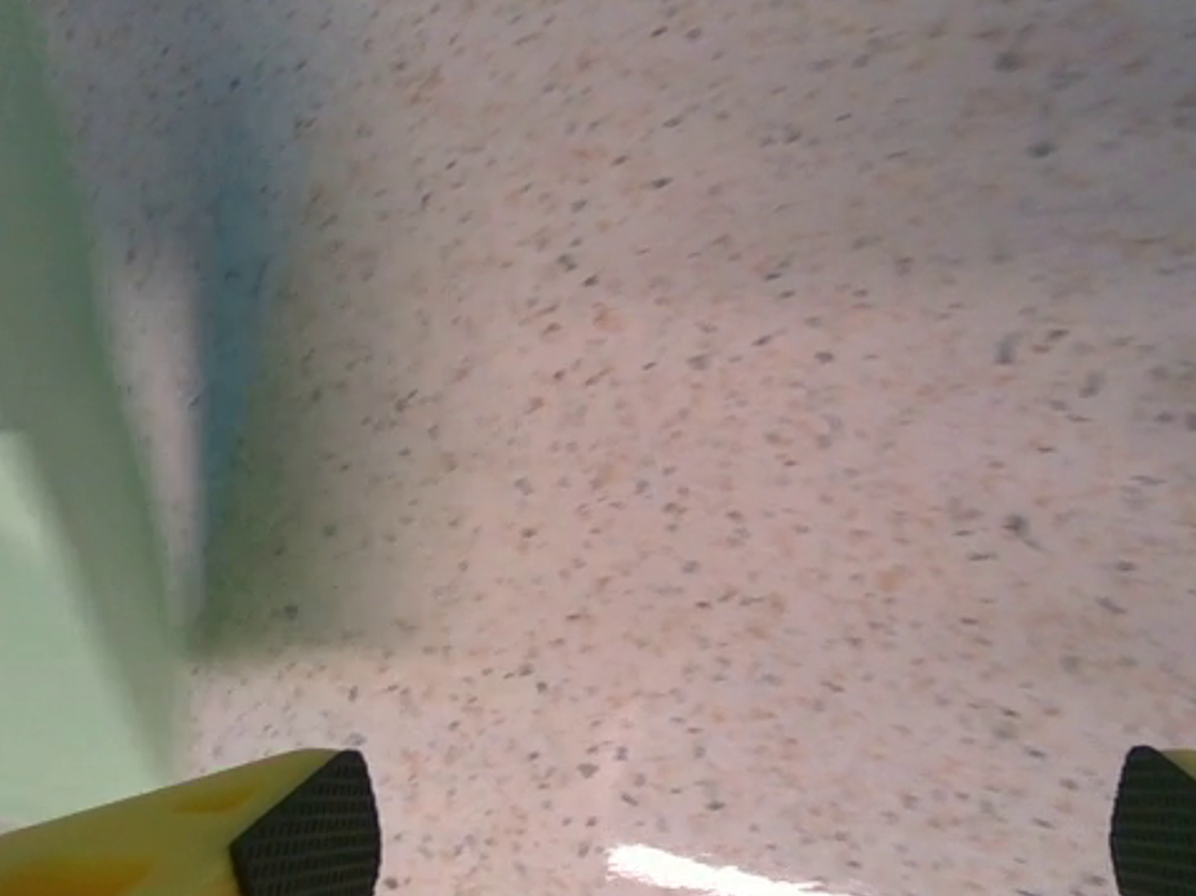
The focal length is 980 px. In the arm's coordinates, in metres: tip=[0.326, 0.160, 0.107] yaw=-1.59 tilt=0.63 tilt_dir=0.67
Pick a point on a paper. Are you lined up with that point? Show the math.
Paper: at (3, 576)
Spot straight below the gripper: (966, 625)
Gap right in the image ~ -0.161 m
Gap up in the image ~ 0.011 m
Image right, in the arm's axes = (cos(yaw), sin(yaw)) = (cos(-1.59), sin(-1.59)) = (-0.019, -1.000)
Image up, in the arm's axes = (-sin(yaw), cos(yaw)) = (1.000, -0.019)
Move = gap right * image right + gap up * image up = -0.161 * (-0.019, -1.000) + 0.011 * (1.000, -0.019) = (0.014, 0.161) m
New position = tip + move = (0.326, 0.160) + (0.014, 0.161) = (0.340, 0.321) m
Distance to move = sqrt(0.014**2 + 0.161**2) = 0.162 m
Lined up (within 0.02 m)? 0.162 >= 0.02, so no
